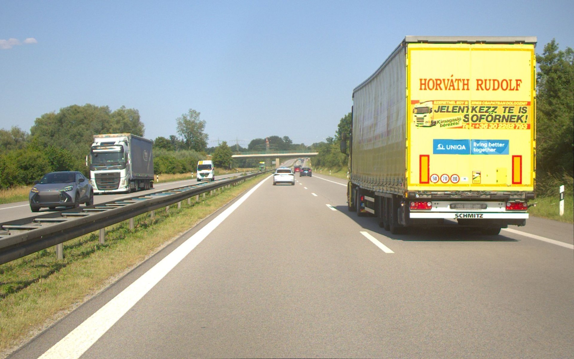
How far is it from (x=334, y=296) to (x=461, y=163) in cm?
790

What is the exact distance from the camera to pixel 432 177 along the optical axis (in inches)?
756

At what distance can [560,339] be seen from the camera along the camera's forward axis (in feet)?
29.8

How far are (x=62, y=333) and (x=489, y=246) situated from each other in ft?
38.7

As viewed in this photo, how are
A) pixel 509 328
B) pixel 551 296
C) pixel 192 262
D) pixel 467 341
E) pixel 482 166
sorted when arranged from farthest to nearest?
pixel 482 166
pixel 192 262
pixel 551 296
pixel 509 328
pixel 467 341

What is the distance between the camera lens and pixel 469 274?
14599mm

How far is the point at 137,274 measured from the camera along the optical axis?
14.4 m

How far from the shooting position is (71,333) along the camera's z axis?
9.42m

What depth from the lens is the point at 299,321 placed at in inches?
398

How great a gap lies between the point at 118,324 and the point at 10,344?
1.39 meters

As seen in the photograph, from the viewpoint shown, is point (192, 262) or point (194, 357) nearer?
point (194, 357)

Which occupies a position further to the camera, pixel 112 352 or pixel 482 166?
pixel 482 166

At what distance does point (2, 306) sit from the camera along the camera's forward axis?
10757 mm

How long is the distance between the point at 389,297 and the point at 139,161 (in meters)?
59.3

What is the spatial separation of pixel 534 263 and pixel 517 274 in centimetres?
188

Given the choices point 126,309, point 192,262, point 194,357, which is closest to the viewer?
point 194,357

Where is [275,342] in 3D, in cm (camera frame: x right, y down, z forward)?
(-8, 143, 888)

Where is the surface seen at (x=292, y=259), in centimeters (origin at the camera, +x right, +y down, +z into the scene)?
(13, 137, 1693)

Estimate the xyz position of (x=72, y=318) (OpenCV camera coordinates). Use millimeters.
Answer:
(-2150, 1432, 10341)

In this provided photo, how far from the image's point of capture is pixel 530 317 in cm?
1039

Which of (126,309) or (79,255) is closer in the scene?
(126,309)

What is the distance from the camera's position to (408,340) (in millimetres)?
9055

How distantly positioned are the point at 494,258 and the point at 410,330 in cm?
789
